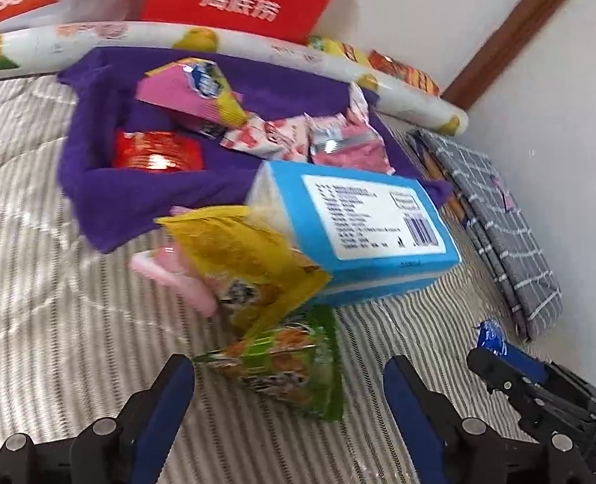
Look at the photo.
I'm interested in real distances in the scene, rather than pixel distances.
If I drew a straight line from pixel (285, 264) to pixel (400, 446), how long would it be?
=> I'd say 15.6 cm.
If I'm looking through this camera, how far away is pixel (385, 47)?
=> Its depth is about 57.1 cm.
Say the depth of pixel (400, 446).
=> Pixel (400, 446) sits about 19.2 cm away.
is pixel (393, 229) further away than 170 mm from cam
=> yes
